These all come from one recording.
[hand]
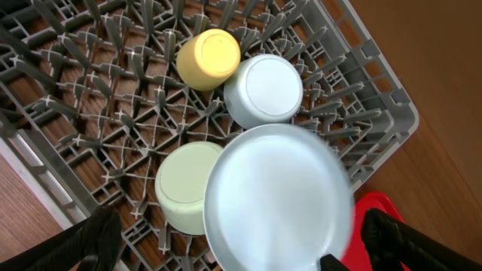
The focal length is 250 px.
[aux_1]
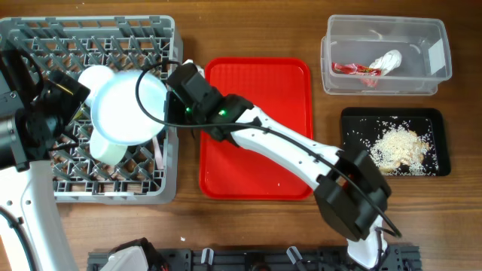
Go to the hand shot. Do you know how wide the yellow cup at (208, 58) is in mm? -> Probably around 64 millimeters.
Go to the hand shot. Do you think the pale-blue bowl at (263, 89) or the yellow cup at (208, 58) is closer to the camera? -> Looks like the yellow cup.
